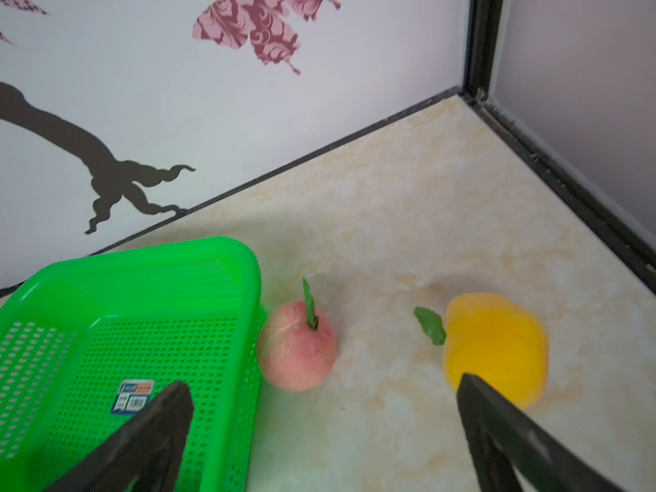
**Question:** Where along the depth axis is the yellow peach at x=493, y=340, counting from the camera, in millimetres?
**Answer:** 192 mm from the camera.

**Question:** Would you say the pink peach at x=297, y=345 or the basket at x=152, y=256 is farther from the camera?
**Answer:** The basket is more distant.

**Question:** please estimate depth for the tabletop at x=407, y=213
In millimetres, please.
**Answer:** 351 mm.

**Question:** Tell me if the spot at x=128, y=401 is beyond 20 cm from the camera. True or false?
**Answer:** true

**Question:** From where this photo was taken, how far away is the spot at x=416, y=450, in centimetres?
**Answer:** It's roughly 23.3 cm from the lens.

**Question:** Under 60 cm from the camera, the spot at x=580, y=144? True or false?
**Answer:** true

